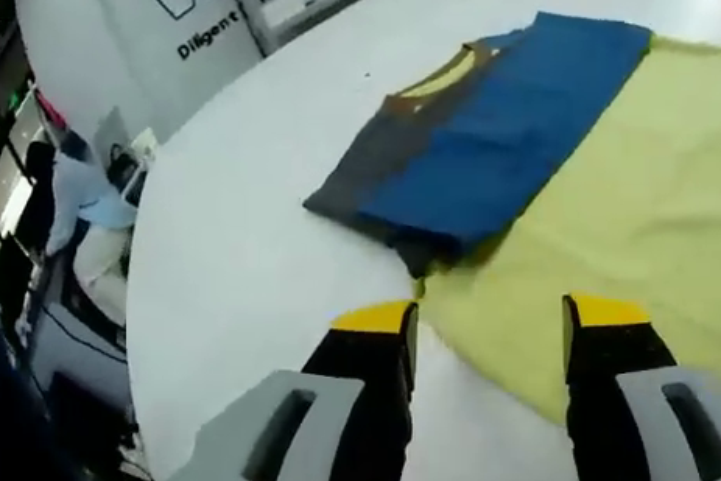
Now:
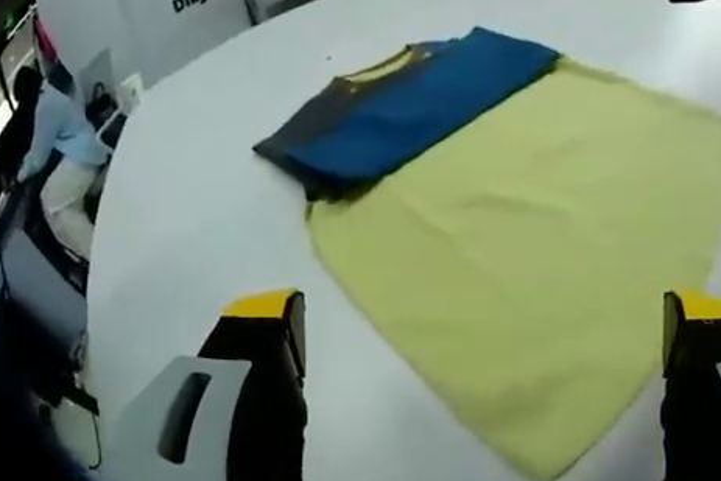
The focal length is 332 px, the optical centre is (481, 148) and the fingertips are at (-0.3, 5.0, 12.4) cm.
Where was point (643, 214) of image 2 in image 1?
out of view
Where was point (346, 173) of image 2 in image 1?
[460, 227]
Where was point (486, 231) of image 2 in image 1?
[678, 268]
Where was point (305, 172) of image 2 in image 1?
[396, 233]
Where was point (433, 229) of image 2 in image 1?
[613, 283]
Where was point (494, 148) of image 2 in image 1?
[638, 156]
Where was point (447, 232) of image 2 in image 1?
[633, 283]
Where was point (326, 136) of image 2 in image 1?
[403, 173]
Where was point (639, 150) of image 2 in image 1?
out of view
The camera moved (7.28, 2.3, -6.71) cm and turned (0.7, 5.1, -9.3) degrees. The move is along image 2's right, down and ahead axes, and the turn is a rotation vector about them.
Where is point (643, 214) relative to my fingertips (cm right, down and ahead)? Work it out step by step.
In image 1: out of view, so can't triangulate
Depth by eye ≈ 21.7 cm
Right of the camera ≈ 11.8 cm
Down from the camera ≈ 4.7 cm
Offset = (right, down, depth) - fingertips = (11.8, 4.7, 21.7) - (-0.3, 5.0, 12.4) = (12.1, -0.3, 9.3) cm
Between the fingers? no
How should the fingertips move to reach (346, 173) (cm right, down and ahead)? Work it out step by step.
In image 1: (460, 227)
Lens distortion: too large to triangulate
Depth by eye ≈ 24.7 cm
Right of the camera ≈ -10.7 cm
Down from the camera ≈ 2.0 cm
Offset = (right, down, depth) - fingertips = (-10.7, 2.0, 24.7) - (-0.3, 5.0, 12.4) = (-10.4, -3.0, 12.3) cm
Between the fingers? no
